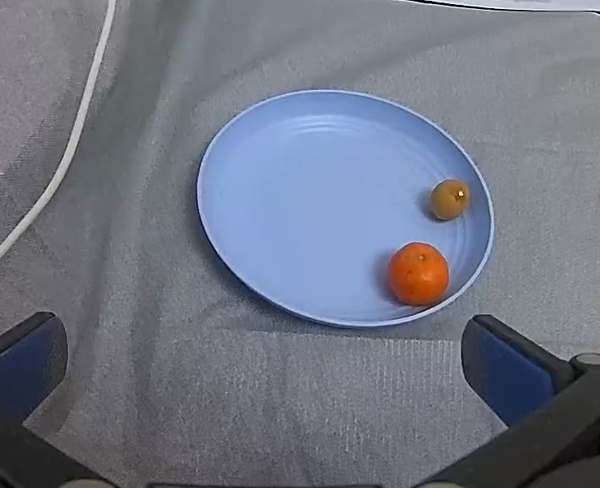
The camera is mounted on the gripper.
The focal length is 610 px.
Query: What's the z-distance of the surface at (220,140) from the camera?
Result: 399 millimetres.
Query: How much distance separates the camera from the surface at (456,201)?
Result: 394 millimetres.
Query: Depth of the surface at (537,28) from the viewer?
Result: 555 millimetres.
